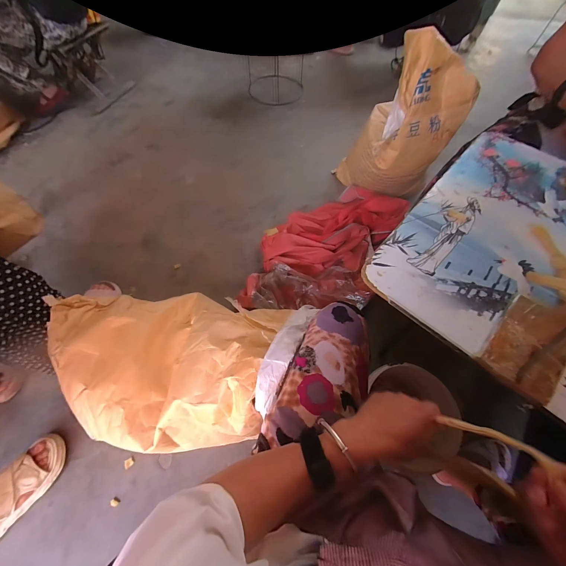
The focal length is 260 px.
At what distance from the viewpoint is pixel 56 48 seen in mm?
1140

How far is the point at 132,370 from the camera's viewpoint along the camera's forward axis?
60.3cm

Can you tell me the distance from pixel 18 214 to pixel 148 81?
130.8cm

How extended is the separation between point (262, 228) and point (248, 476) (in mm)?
879

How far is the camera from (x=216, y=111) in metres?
1.458

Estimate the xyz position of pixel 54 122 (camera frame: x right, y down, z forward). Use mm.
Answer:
(-1214, -856, 1383)

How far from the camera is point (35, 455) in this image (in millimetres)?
657

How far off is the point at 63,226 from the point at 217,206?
1.991 feet

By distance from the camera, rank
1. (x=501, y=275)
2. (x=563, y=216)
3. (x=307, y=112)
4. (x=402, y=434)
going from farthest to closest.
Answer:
(x=307, y=112) → (x=563, y=216) → (x=501, y=275) → (x=402, y=434)

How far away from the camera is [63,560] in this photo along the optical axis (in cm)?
60.8

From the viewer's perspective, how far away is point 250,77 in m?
1.520

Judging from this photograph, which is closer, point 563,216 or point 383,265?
point 383,265

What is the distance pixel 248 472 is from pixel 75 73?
1939 millimetres

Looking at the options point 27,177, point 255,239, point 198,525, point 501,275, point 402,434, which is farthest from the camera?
point 27,177

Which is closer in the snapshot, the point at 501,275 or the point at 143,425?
the point at 501,275

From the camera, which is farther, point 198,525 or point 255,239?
point 255,239

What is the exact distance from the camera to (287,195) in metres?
1.177

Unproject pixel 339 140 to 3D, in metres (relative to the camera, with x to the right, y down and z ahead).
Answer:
(0.298, -0.750, 1.364)

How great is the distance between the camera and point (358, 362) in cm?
43.0

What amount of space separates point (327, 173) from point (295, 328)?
93.4 cm

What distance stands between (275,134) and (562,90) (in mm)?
1075

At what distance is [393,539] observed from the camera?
0.288 m

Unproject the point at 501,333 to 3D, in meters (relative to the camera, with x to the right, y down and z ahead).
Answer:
(0.308, 0.071, 0.366)
